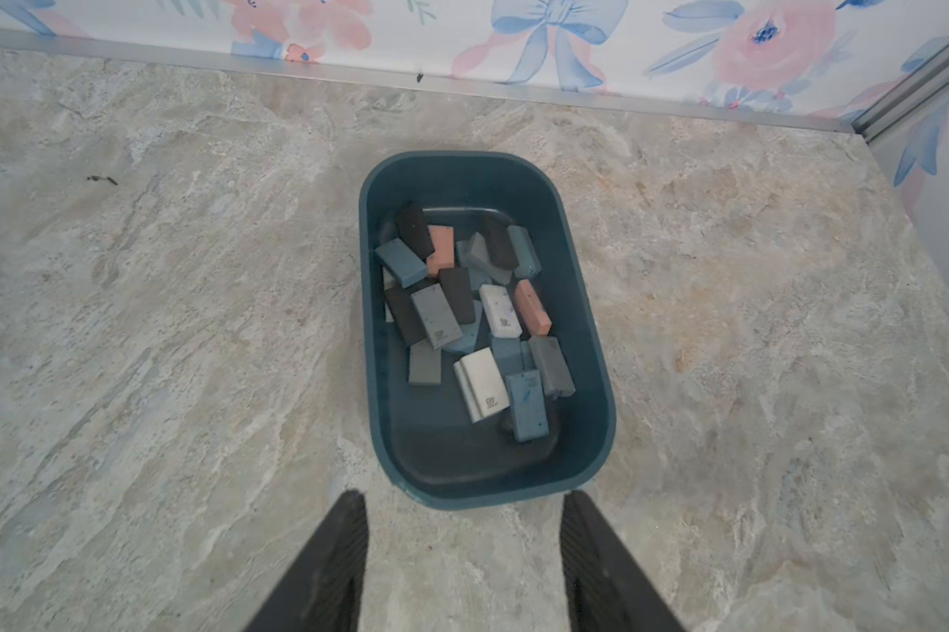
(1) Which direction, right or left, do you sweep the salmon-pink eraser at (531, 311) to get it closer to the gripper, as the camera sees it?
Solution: left
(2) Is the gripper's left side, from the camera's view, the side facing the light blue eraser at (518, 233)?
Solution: no
